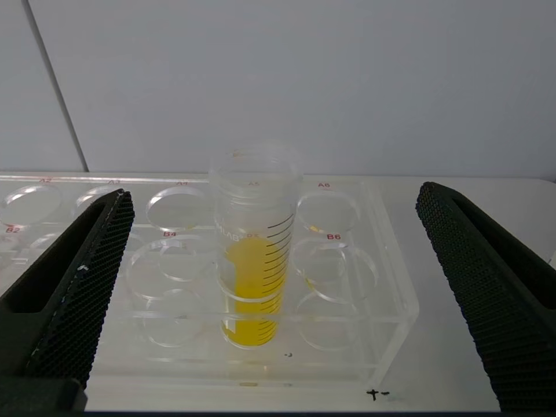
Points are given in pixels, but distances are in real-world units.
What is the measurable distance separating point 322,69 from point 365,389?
0.652ft

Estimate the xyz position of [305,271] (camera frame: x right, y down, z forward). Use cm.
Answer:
(1.5, 3.7, 22.0)

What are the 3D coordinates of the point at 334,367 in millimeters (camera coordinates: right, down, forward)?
(29, 82, 196)

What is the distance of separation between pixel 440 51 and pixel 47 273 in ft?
0.87

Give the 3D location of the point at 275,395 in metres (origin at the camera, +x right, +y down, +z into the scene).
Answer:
(-0.001, 0.093, 0.186)

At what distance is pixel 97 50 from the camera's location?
243mm

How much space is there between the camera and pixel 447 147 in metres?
0.31

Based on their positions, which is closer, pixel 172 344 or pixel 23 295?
pixel 23 295

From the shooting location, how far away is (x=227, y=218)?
0.12 m

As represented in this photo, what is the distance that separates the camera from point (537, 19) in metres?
0.25

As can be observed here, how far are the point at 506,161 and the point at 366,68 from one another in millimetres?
150

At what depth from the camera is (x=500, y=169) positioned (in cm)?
32.8

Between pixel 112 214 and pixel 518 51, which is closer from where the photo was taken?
pixel 112 214

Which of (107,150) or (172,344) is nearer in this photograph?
(172,344)

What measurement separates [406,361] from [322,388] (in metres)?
0.05

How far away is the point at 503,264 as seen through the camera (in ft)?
0.29

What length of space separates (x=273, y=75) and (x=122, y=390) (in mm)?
213

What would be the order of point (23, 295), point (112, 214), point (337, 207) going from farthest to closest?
point (337, 207), point (112, 214), point (23, 295)

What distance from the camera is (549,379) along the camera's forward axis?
0.07 metres

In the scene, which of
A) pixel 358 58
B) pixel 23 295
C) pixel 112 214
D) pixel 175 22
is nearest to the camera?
pixel 23 295

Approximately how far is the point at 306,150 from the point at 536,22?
0.541 feet

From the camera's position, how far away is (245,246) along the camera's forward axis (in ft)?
0.42

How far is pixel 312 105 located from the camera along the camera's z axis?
0.916 feet
